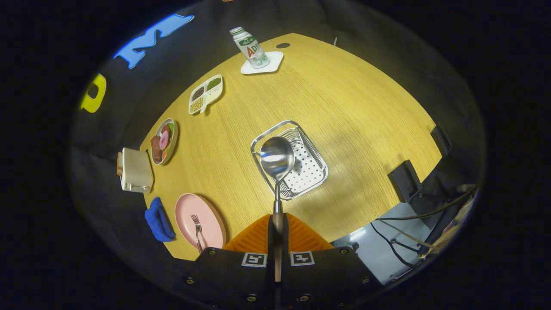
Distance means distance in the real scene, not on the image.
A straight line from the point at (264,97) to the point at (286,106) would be 0.077 metres long.
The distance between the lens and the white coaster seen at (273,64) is 0.362 metres.
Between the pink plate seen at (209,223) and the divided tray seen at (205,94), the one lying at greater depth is the divided tray.
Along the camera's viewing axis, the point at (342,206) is 0.232 metres out.
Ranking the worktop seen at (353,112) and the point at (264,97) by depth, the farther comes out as the point at (264,97).
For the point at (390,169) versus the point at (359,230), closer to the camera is the point at (390,169).
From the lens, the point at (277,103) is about 0.327 metres away.
